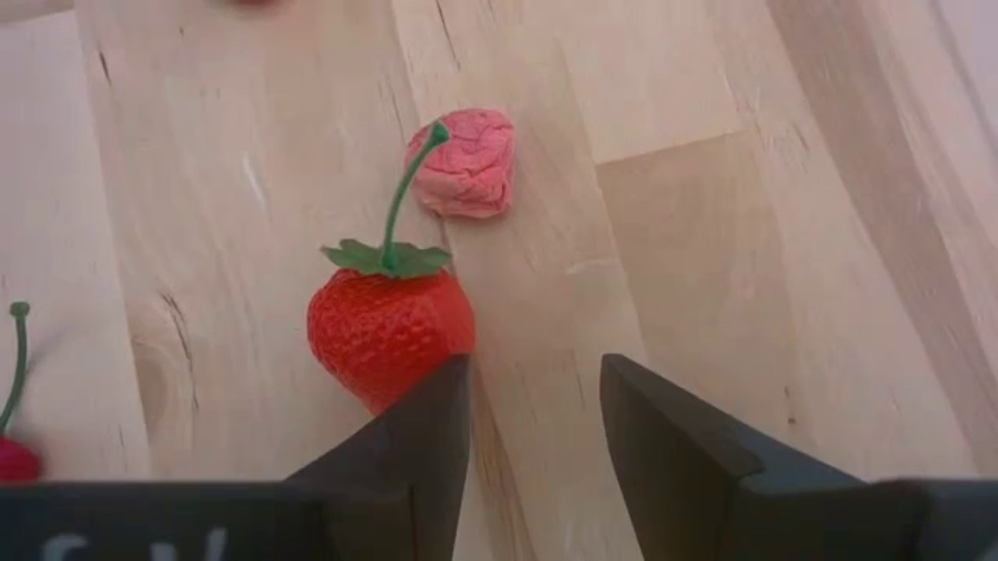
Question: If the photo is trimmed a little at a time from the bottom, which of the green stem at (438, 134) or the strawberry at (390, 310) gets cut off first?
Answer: the strawberry

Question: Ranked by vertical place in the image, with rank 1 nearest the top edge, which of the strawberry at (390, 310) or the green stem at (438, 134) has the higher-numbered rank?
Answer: the strawberry

